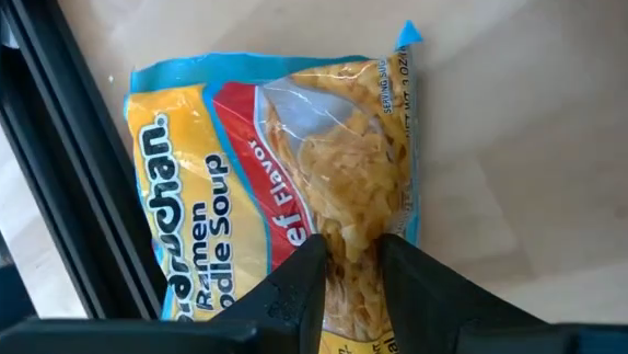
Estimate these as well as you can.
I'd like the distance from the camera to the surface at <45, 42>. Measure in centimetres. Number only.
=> 20.0
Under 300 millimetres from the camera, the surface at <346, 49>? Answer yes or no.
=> Yes.
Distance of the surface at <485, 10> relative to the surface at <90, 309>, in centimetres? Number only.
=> 25.8
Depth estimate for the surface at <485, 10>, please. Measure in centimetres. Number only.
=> 10.6
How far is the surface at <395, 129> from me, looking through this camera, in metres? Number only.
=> 0.107
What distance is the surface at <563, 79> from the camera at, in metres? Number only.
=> 0.100
